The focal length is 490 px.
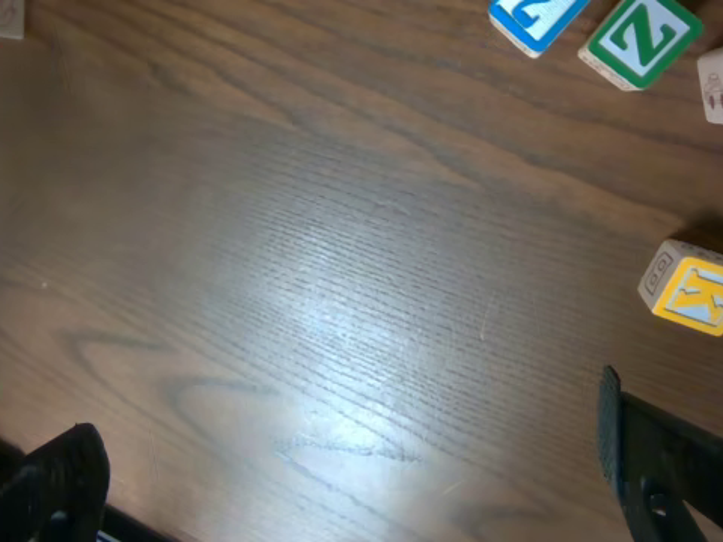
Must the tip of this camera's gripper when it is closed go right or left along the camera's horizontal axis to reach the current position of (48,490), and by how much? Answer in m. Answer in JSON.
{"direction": "left", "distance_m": 0.045}

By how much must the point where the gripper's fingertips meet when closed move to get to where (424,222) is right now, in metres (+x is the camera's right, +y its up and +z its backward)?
(0.040, 0.062, -0.180)

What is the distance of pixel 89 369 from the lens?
387mm

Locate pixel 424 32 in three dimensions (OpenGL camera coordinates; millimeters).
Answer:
(31, 119, -244)

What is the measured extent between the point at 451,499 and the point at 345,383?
106 millimetres

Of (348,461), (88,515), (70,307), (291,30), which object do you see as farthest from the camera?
(70,307)

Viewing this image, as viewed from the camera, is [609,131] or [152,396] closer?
[609,131]

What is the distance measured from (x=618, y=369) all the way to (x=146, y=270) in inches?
11.94

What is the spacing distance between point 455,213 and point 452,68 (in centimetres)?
7.4

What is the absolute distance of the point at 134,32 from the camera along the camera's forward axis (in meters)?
0.283

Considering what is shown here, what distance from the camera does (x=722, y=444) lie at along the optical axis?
7.3cm

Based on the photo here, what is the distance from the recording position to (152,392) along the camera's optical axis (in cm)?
37.4

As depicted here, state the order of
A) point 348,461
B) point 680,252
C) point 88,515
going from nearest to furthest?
point 88,515, point 680,252, point 348,461

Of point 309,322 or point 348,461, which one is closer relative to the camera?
point 309,322

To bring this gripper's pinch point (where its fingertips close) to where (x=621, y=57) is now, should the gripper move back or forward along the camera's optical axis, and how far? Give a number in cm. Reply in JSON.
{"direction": "forward", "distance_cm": 10.5}

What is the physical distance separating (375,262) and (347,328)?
0.161 ft

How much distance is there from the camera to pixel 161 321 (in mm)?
349

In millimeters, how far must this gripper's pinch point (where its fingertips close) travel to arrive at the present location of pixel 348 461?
268

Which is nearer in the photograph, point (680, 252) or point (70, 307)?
point (680, 252)

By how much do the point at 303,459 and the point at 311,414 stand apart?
0.137ft

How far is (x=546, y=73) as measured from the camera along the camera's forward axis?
0.774ft

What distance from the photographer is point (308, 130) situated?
275 millimetres

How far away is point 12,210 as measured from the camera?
1.162ft

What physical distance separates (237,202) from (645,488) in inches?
10.34

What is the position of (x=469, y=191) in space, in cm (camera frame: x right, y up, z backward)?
(5.7, 4.2, -26.3)

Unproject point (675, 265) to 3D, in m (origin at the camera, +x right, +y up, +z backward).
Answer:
(0.138, 0.002, -0.221)

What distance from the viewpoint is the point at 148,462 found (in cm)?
40.3
